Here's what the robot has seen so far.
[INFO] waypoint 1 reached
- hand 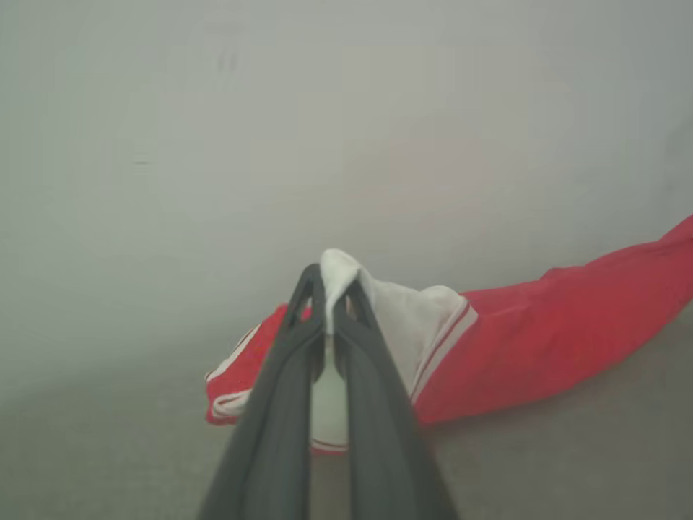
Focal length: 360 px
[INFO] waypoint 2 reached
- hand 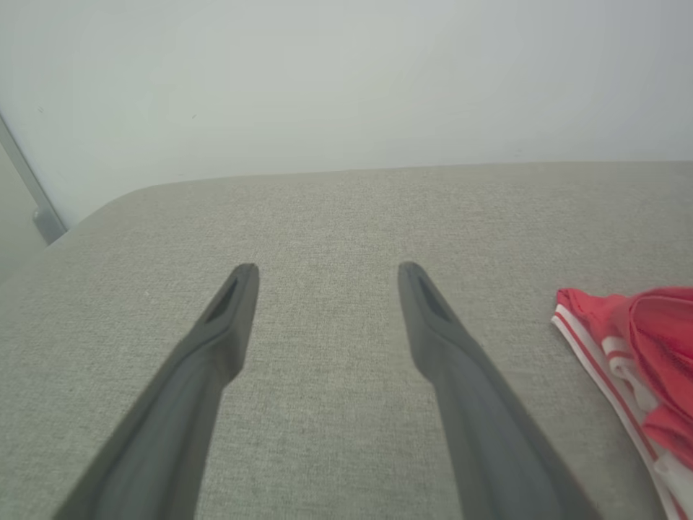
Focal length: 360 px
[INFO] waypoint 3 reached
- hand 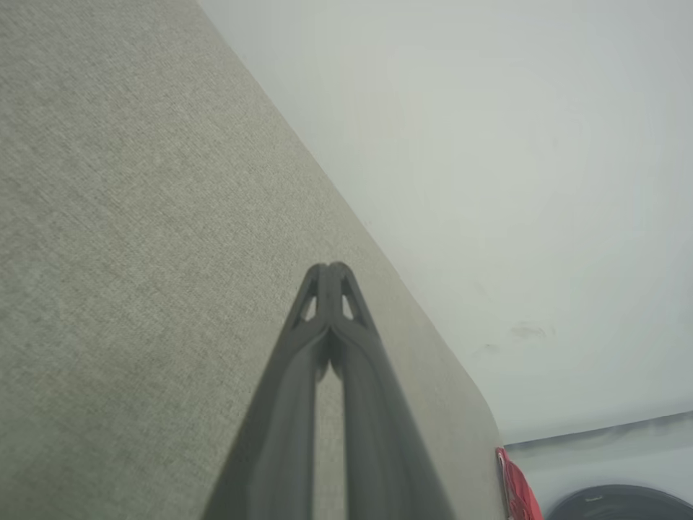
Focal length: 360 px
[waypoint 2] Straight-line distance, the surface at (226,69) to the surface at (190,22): 8.4 centimeters.
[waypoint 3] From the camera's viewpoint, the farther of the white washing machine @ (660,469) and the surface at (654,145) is the white washing machine @ (660,469).
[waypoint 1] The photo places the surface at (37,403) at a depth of 31.2 centimeters.
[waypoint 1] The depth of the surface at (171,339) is 48.9 centimeters.
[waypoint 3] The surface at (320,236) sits 32.5 centimeters from the camera.
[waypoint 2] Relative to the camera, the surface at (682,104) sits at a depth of 54.9 centimeters.
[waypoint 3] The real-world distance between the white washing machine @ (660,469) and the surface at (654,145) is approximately 87.4 centimeters.
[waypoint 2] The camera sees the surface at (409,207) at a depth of 35.2 centimeters.
